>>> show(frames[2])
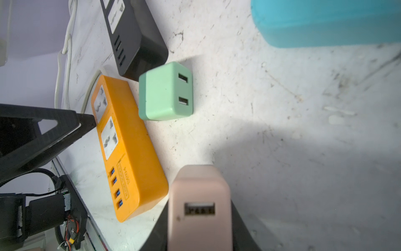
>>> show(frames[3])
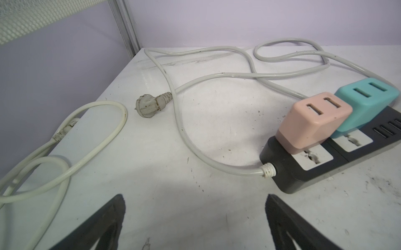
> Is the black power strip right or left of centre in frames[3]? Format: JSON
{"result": "right"}
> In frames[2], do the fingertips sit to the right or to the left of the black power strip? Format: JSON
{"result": "right"}
